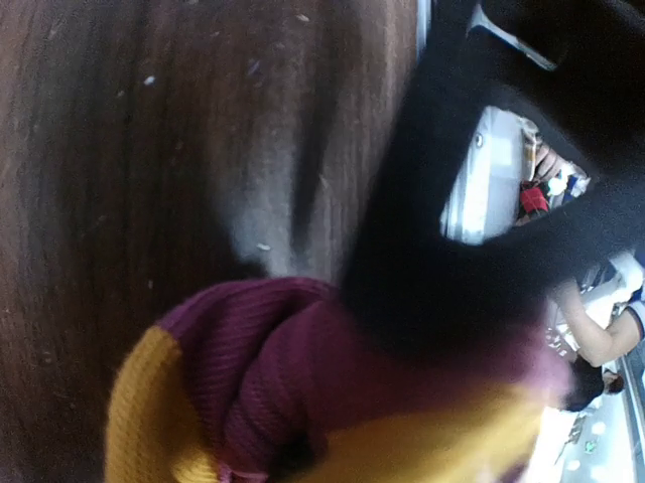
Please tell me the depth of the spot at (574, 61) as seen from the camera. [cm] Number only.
6.4

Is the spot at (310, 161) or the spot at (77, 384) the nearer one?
spot at (77, 384)

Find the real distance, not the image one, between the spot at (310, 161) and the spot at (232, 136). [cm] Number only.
2.7

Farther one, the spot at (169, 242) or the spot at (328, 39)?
spot at (328, 39)

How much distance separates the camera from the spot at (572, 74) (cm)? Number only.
6.5

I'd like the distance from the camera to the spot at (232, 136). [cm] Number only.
7.0

